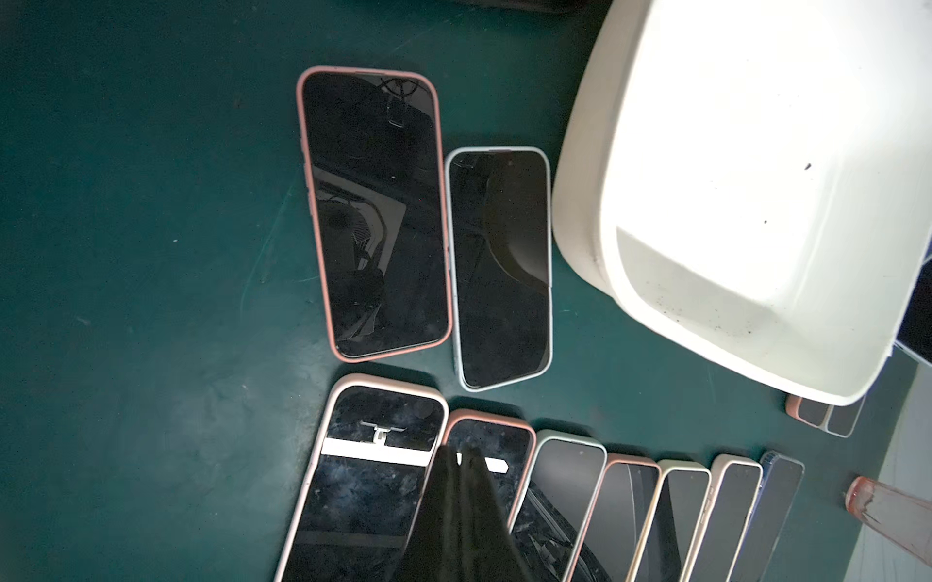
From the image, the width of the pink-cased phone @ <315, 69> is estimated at 8 centimeters.
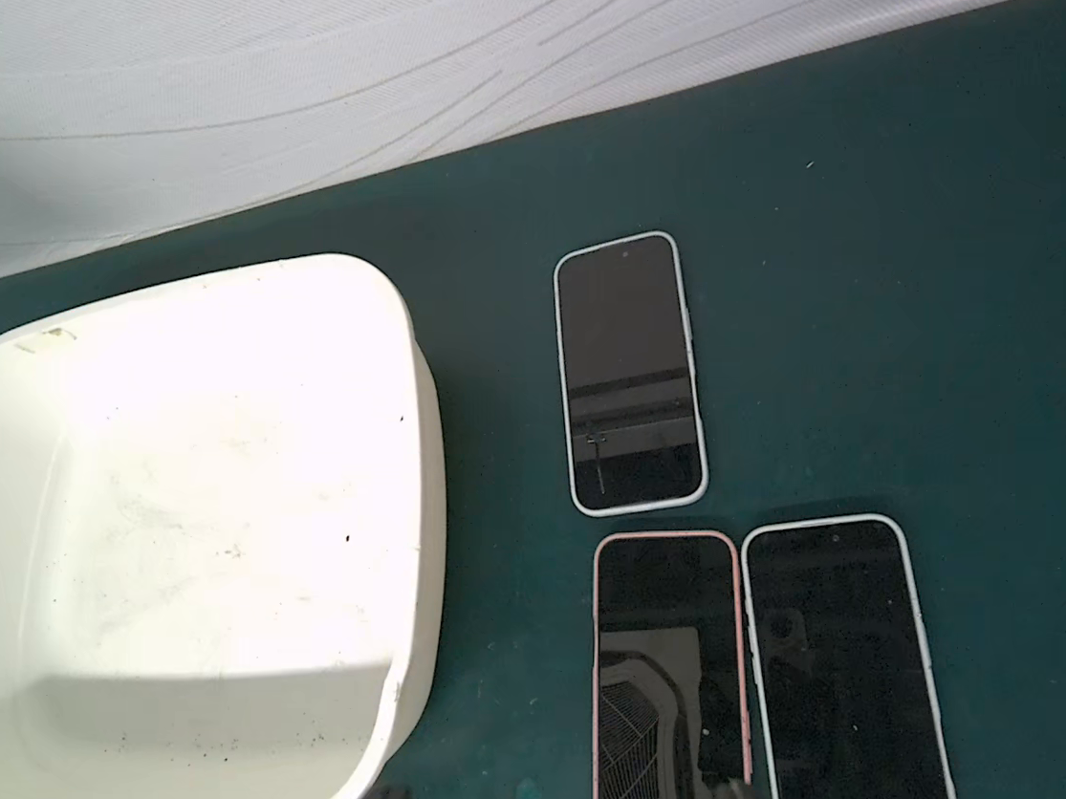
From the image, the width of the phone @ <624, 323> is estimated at 8 centimeters.
